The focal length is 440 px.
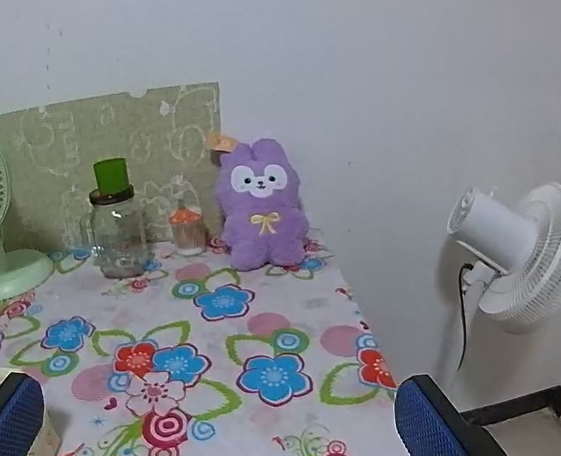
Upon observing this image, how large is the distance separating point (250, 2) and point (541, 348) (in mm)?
1159

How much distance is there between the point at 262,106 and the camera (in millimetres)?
744

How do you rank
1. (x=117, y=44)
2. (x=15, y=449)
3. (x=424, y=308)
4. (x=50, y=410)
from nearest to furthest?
(x=15, y=449) < (x=50, y=410) < (x=117, y=44) < (x=424, y=308)

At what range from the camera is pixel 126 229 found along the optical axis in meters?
0.649

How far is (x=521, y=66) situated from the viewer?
779 millimetres

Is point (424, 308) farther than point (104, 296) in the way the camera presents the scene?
Yes

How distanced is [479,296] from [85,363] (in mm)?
682

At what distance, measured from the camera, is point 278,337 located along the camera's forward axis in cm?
51.8

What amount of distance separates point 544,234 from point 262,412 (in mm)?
573

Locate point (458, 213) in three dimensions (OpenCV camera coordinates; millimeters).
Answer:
(323, -29, 750)

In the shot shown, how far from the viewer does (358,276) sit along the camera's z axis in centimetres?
89.5

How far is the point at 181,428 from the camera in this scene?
38.2 cm

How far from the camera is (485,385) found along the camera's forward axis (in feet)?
3.615

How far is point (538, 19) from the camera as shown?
2.442ft

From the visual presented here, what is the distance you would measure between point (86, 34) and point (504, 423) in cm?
152.7

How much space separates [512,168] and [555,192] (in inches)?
7.38

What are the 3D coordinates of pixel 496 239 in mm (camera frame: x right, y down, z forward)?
(376, 14, 696)

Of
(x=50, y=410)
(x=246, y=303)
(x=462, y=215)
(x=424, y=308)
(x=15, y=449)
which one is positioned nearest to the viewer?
(x=15, y=449)

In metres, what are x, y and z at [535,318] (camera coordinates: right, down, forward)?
(0.438, 0.142, 0.645)

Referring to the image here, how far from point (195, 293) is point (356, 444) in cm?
34.2

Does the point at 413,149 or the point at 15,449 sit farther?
the point at 413,149

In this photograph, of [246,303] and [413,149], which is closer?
[246,303]

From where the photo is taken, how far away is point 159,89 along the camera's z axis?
707mm
